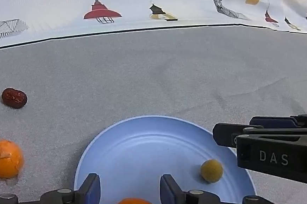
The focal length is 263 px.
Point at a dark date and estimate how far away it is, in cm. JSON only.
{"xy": [14, 97], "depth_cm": 29.3}
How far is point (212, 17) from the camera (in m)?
0.605
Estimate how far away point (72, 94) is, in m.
0.338
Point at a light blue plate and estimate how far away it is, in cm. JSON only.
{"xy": [146, 142], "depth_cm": 30.3}
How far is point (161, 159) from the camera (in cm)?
29.4
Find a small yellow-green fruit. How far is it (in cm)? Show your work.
Pixel: (211, 170)
Opposite edges: (203, 179), (220, 162)
Span in pixels = √((220 - 203)² + (179 - 162)²) = 24 px
Physical span ≈ 2.7 cm
Depth = focal length × physical span / span in pixels = 263 × 2.7 / 24 = 29.6 cm
